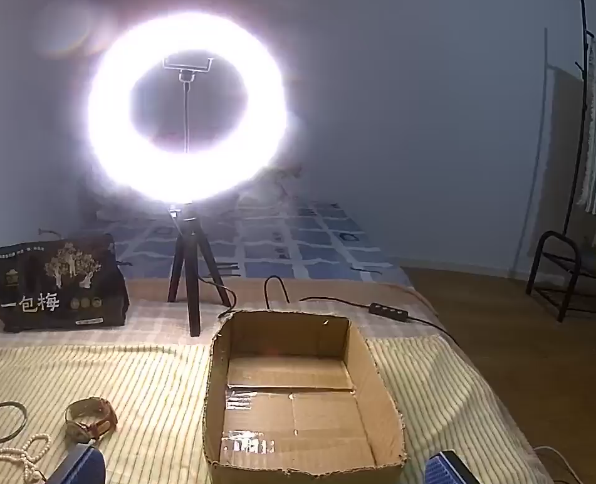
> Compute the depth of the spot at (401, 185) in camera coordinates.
Roughly 1906 millimeters.
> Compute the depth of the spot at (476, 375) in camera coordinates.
Roughly 483 millimeters.
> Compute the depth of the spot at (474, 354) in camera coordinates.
Roughly 1215 millimeters.
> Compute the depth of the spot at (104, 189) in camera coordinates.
Roughly 1234 millimeters.
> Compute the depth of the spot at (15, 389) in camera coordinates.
Roughly 371 millimeters.
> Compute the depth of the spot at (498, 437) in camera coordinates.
Roughly 372 millimeters.
